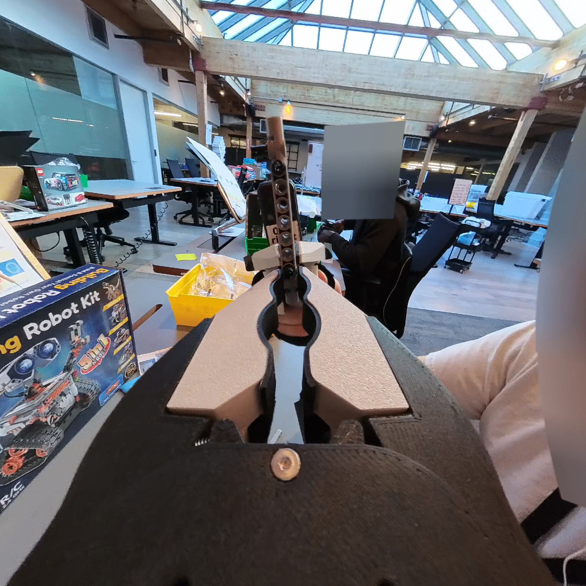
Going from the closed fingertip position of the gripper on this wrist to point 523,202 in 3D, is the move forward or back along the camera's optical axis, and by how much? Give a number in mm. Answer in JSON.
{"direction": "forward", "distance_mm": 4230}

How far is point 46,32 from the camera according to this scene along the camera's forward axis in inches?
139.56

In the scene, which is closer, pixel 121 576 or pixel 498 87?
pixel 121 576

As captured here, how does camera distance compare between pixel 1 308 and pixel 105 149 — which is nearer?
pixel 1 308

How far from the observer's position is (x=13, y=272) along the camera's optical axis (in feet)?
1.28

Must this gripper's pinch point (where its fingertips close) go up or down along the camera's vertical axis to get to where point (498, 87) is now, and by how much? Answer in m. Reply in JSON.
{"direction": "up", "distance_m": 3.881}

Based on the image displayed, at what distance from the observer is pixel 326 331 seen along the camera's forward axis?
0.09 m

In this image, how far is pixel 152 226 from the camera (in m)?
3.17

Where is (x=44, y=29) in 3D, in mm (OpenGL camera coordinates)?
(-3559, 3764, -3516)

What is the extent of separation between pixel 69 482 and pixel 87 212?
2179 millimetres

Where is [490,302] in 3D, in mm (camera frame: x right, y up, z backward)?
(2284, -104, -2846)

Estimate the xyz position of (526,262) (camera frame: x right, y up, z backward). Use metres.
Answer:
(4.258, 0.559, -4.481)

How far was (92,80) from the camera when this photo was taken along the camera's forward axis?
435.0 centimetres

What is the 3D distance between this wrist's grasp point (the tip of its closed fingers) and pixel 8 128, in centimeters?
538.8

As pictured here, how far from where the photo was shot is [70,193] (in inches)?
69.49

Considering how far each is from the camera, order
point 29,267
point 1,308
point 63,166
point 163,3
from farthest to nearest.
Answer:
point 163,3
point 63,166
point 29,267
point 1,308

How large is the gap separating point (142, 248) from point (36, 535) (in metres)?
3.36

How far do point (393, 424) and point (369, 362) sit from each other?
0.02 m

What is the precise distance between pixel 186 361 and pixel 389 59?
22.244 ft

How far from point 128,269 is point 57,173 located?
3.526 feet

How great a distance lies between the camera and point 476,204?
4.64m

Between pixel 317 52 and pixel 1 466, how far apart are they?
6792mm

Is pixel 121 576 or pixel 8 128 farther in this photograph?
pixel 8 128

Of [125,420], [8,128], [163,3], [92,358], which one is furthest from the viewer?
[163,3]

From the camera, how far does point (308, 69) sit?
4992 millimetres

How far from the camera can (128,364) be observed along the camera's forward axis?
0.47 m

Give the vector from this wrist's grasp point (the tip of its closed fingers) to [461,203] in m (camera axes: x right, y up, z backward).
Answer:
(2.309, 1.206, -3.207)
